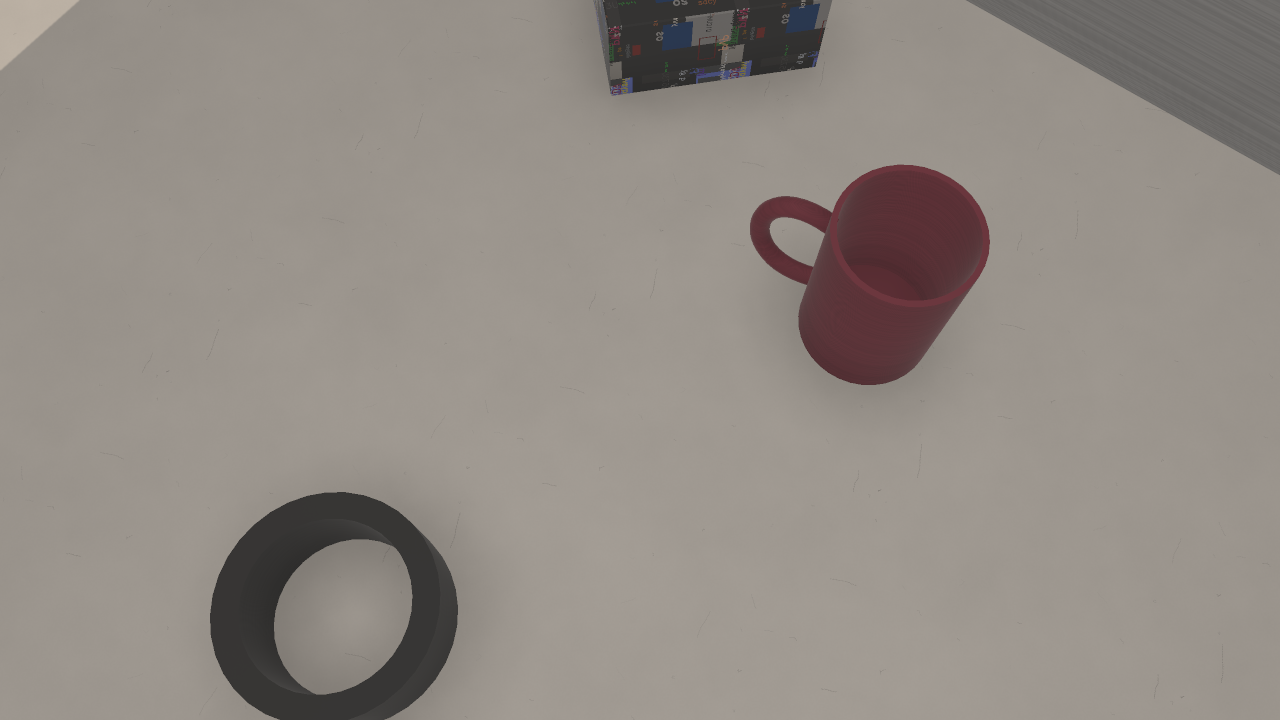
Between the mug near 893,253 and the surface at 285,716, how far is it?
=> 0.364 m.
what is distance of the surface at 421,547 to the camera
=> 0.475 m.
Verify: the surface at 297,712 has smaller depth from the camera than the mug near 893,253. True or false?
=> True.
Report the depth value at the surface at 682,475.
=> 0.536 m.
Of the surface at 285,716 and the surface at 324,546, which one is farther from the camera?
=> The surface at 324,546.
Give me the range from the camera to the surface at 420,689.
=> 0.488 m.
